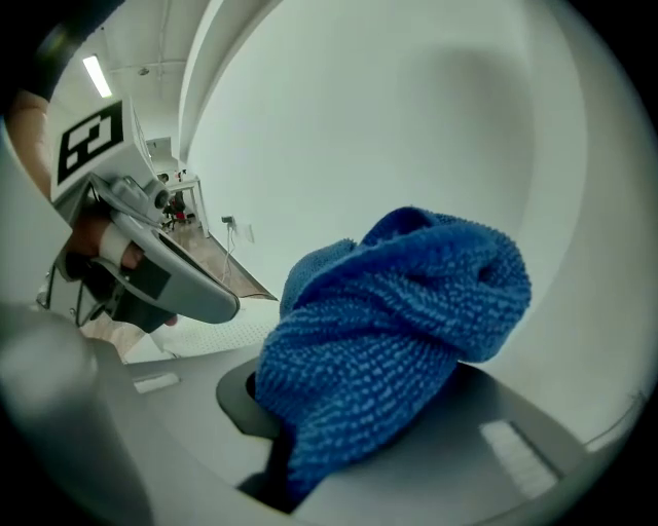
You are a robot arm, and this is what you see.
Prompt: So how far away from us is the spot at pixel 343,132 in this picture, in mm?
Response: About 257 millimeters.

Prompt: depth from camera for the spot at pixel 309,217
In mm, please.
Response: About 407 millimeters.

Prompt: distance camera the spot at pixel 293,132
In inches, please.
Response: About 13 inches.

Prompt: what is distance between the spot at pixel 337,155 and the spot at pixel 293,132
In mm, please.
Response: About 168 millimeters.

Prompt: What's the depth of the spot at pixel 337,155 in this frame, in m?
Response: About 0.29 meters.

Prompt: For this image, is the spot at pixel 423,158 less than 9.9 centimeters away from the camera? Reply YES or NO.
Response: NO.

